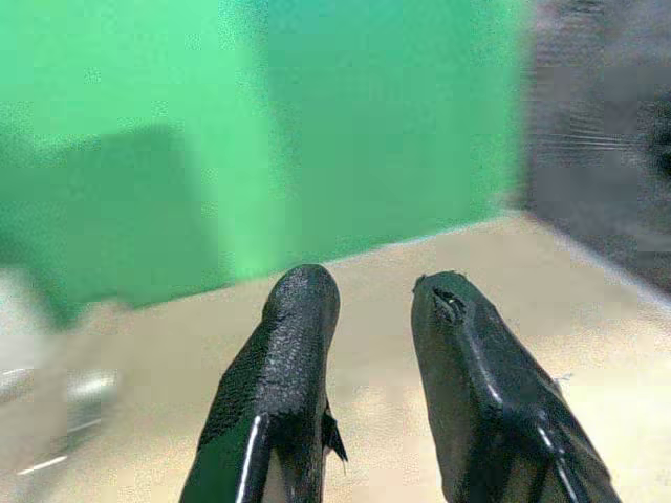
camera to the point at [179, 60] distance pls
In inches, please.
15.0 in

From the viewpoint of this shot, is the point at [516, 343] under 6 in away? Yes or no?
yes

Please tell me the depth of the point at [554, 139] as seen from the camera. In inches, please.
23.6 in

